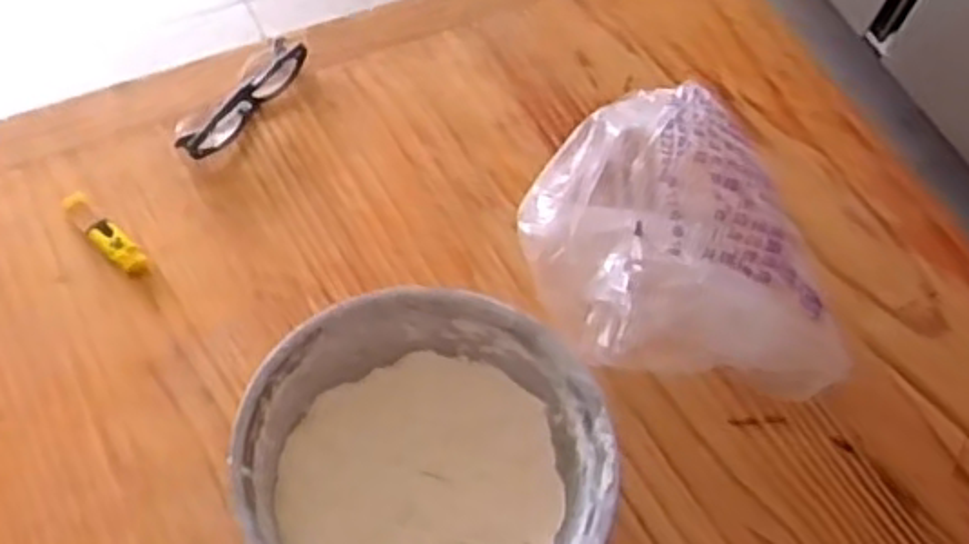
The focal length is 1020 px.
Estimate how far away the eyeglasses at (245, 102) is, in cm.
90.0
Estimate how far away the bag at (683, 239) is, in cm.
80.2
